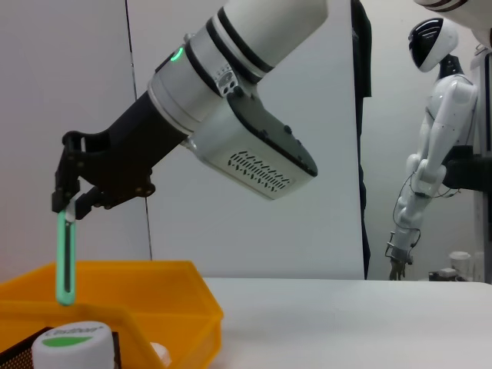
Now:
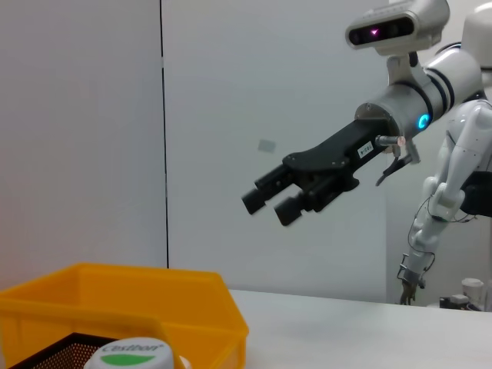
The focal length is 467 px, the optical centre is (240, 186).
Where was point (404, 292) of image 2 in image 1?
[393, 269]
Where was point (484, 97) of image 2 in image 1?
[461, 71]
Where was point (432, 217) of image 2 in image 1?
[415, 194]
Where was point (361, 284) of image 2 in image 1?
[340, 262]
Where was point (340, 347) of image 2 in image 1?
[317, 324]
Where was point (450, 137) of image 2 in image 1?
[430, 114]
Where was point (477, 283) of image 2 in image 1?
[464, 255]
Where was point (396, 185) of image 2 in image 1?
[380, 165]
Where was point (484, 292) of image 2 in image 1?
[472, 264]
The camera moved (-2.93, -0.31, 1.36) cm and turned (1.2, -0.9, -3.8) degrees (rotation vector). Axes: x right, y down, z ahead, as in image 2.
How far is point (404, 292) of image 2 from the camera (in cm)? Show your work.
Match in image 1: (393, 269)
Lens distortion: small
Corrected for the turn = (393, 269) rotated by (-1.2, 0.9, 3.8) degrees = (396, 290)
Shift in x = 396 - 404 = -8 px, too small to triangulate
Depth: about 203.6 cm
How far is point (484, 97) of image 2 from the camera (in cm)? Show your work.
Match in image 1: (461, 71)
Lens distortion: small
Corrected for the turn = (461, 71) rotated by (-1.2, 0.9, 3.8) degrees = (476, 96)
Shift in x = 476 - 484 = -8 px, too small to triangulate
Depth: about 191.7 cm
